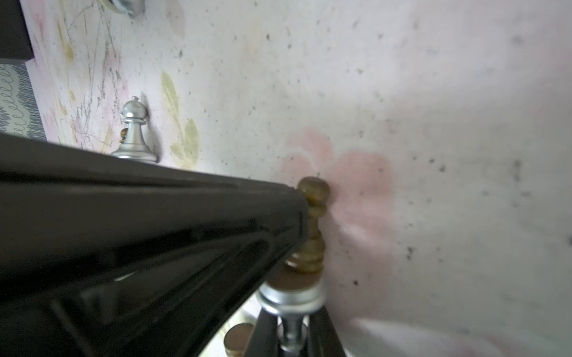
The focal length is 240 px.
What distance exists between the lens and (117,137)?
0.211 metres

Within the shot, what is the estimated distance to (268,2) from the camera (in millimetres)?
81

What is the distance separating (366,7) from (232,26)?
55mm

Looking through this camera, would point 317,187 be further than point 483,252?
Yes

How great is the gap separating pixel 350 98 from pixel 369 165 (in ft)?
0.063

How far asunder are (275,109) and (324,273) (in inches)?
2.32

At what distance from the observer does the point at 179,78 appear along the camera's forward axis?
126 mm

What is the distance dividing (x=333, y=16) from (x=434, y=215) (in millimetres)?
58

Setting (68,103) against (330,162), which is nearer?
(330,162)

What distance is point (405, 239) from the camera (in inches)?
2.67

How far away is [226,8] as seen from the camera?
9.4 cm

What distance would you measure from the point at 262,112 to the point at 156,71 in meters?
0.089

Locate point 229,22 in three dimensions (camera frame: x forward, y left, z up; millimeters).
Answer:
(94, 22, 58)

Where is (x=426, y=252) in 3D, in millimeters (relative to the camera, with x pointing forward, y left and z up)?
(65, -39, -19)

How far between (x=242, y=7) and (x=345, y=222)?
82 mm

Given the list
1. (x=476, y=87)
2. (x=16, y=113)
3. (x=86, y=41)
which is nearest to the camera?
(x=476, y=87)

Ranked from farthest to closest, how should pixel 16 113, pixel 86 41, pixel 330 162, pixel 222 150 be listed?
pixel 16 113, pixel 86 41, pixel 222 150, pixel 330 162

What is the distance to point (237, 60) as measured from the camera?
9.6 centimetres

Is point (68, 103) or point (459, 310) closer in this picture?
point (459, 310)

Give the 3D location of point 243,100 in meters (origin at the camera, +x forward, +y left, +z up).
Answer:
(0.099, 0.017, 0.030)

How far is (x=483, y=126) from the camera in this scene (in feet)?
0.170

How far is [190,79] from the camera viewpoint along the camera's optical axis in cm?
12.0

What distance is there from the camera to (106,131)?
0.742 ft
